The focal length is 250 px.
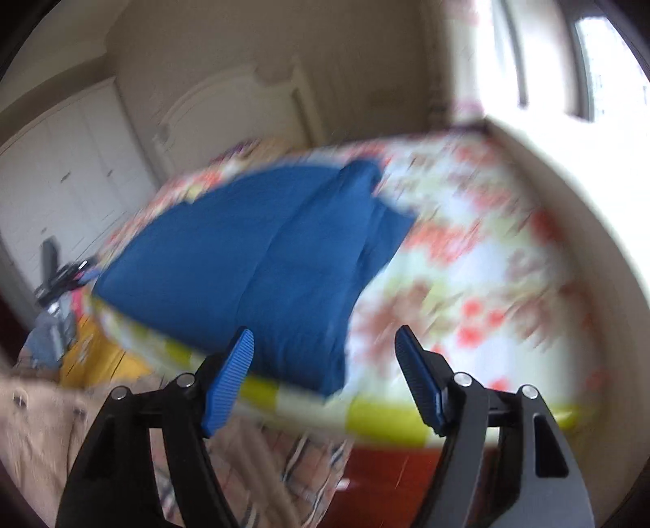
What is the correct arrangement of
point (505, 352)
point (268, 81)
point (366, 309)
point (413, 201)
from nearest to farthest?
point (505, 352)
point (366, 309)
point (413, 201)
point (268, 81)

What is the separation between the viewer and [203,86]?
4.190ft

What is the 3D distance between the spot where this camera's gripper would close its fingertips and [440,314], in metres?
0.112

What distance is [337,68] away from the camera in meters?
1.037

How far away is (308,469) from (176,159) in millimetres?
2397

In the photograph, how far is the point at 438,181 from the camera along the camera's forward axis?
14.42 inches

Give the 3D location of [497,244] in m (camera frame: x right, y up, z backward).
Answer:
(0.185, 0.026, -0.223)

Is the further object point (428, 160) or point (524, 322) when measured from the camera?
point (428, 160)

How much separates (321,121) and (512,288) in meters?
1.412

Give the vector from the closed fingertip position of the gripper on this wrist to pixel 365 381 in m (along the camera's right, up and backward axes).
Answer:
(0.029, -0.044, -0.038)

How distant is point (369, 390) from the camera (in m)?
0.161

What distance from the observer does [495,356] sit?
145 mm

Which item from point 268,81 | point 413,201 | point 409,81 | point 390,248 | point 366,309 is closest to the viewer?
point 366,309

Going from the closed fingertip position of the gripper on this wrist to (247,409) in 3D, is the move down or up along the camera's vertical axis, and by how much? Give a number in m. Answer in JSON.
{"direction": "down", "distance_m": 0.084}

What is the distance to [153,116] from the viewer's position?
1.600 m

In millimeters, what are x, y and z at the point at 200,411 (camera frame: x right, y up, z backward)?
(-40, -46, -65)

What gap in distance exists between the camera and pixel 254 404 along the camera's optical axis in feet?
0.579

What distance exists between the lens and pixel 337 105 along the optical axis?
119.7cm

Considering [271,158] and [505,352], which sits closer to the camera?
[505,352]

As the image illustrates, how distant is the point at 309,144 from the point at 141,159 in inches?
79.64

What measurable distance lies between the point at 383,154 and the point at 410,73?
892 mm

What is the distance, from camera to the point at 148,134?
176.1 cm

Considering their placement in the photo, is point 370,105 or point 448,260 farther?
point 370,105

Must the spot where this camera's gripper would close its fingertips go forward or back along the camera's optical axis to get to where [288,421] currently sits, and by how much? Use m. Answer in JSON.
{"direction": "forward", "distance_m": 0.043}

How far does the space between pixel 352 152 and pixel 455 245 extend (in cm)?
43.9

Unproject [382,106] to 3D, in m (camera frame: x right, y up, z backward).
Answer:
(0.312, 0.865, -1.122)

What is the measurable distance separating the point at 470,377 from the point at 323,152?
69.4 centimetres
